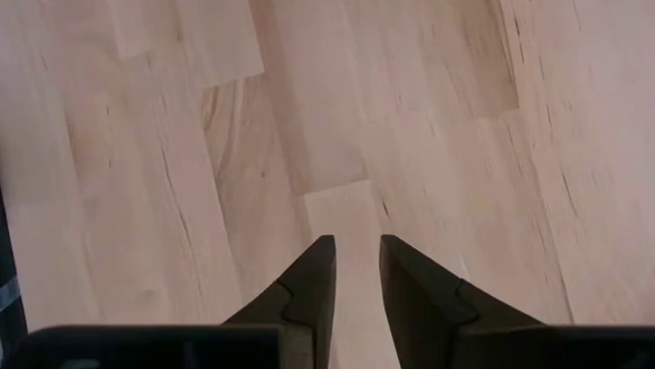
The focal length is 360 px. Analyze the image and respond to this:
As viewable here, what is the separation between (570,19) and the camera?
20.1 cm

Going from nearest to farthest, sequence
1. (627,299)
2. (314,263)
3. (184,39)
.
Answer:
(314,263) → (627,299) → (184,39)

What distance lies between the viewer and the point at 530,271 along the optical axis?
0.651 feet

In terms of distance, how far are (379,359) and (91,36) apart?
27.2 centimetres

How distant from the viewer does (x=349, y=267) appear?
0.21 meters

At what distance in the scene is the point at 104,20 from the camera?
0.774ft

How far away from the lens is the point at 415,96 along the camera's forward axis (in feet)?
0.69

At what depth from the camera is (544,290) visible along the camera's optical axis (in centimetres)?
19.7

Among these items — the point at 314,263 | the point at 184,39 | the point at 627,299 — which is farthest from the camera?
the point at 184,39

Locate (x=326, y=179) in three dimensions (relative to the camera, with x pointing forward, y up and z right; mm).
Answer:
(215, 3, 0)

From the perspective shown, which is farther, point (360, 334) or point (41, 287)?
point (41, 287)

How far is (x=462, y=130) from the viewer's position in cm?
20.6

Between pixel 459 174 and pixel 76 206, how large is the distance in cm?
24.1

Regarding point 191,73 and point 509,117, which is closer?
point 509,117

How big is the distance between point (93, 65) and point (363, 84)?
17.6cm

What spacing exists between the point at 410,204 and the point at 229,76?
0.13m

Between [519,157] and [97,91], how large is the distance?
0.26 meters

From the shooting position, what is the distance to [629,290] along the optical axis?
19.1 centimetres

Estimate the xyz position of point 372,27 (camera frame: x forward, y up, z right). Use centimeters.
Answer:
(21.5, 9.3, 2.7)

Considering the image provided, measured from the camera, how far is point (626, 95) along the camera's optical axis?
19.6 centimetres

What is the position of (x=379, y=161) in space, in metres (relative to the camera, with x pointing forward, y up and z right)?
(0.211, 0.013, 0.030)

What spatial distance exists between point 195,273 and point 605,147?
0.25 m
